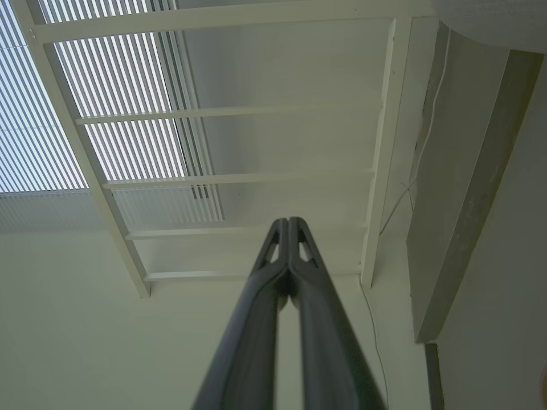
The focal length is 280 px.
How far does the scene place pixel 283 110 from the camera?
0.709 m

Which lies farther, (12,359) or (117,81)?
(12,359)

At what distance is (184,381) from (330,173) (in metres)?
0.883

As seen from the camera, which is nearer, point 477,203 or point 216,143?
point 477,203

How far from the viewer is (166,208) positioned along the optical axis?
1.071m

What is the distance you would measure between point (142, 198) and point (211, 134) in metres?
0.365

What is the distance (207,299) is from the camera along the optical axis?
1.066 m

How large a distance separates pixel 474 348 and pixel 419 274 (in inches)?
10.24

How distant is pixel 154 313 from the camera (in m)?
1.066

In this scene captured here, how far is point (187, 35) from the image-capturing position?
747 millimetres

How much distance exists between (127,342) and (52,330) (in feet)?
1.069

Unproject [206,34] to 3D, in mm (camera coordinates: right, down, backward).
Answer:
(-183, -470, -756)

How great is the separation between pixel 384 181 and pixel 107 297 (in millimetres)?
1115

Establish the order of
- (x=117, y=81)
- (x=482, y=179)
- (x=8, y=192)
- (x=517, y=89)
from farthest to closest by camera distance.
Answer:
1. (x=8, y=192)
2. (x=117, y=81)
3. (x=482, y=179)
4. (x=517, y=89)

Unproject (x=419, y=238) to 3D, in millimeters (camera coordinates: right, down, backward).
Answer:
(492, 112, -917)

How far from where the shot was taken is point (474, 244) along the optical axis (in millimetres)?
728

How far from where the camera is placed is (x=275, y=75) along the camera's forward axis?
33.36 inches

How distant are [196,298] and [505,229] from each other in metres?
0.995

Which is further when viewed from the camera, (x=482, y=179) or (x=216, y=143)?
(x=216, y=143)

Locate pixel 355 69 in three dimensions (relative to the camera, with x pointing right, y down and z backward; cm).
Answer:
(25.3, -41.7, -84.2)

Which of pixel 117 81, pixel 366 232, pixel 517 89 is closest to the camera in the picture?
pixel 517 89

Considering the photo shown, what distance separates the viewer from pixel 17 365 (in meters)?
1.042

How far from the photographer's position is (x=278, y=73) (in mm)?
844
